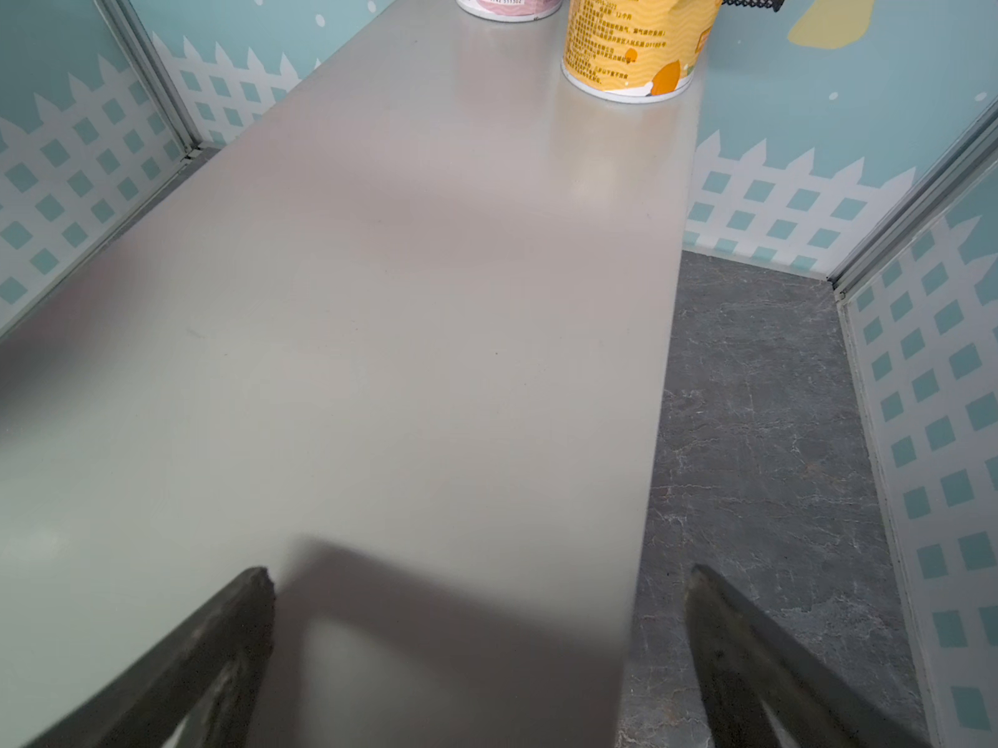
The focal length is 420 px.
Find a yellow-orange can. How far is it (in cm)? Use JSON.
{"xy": [633, 42], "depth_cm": 20.4}
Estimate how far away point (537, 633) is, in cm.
9.9
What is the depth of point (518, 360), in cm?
13.9
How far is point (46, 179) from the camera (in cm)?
63.9
